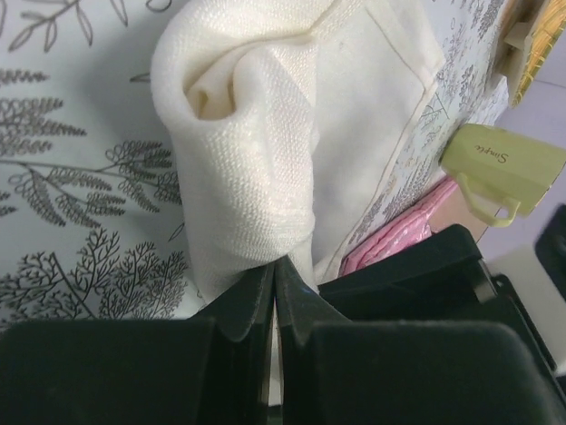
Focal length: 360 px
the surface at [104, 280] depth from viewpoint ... 0.104 metres.
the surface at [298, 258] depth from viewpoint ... 0.135 metres.
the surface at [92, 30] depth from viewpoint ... 0.069 metres.
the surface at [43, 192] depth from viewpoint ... 0.077 metres.
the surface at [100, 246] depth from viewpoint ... 0.096 metres.
